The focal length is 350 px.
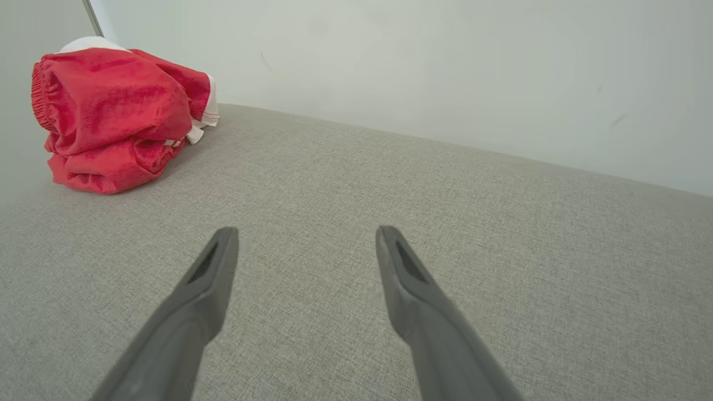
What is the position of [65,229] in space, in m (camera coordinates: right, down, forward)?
(-0.266, 0.027, 0.285)

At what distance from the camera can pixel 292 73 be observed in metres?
0.616

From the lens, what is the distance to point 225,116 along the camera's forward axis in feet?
1.526

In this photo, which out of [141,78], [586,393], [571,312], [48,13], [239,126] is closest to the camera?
[586,393]

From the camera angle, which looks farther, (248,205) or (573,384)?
(248,205)

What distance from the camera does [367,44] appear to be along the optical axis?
525mm

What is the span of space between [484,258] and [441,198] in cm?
6.8

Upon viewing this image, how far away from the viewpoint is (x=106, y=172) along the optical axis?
0.301 meters

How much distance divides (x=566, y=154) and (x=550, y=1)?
7.55 inches

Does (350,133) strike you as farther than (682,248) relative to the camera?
Yes

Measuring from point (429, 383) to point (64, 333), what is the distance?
0.258 m

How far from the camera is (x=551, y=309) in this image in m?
0.213

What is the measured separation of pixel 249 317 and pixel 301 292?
0.116 ft

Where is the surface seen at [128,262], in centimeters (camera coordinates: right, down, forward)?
(-17.5, 4.8, 24.7)

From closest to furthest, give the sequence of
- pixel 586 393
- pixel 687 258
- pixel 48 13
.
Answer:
pixel 586 393
pixel 687 258
pixel 48 13

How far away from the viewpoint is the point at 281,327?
0.204 meters

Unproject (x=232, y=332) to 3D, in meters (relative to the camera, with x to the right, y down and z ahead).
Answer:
(-0.075, 0.080, 0.203)

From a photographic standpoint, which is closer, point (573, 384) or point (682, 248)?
point (573, 384)

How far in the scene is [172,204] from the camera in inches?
11.77

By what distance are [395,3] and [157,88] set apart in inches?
13.26

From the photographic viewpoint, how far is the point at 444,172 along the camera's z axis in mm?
334

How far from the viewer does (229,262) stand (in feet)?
0.299

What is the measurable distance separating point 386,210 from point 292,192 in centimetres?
8.5
